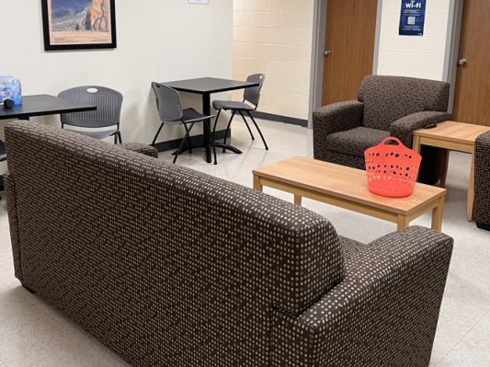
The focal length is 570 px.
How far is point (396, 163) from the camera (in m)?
2.975
